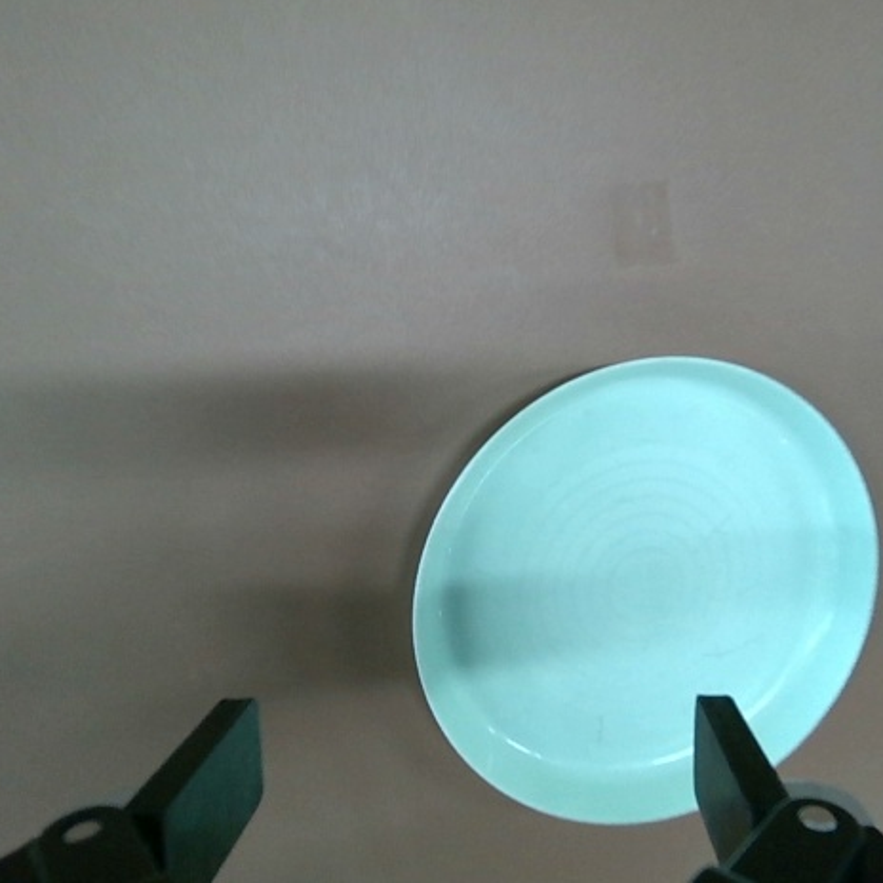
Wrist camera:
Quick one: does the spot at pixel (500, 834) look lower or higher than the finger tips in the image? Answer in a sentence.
The spot at pixel (500, 834) is lower in the image.
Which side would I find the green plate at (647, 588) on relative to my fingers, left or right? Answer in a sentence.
I'm going with right.
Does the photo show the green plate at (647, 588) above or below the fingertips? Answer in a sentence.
In the photo, the green plate at (647, 588) is above the fingertips.
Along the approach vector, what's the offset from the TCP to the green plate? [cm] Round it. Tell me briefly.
12 centimetres in the pointing direction.
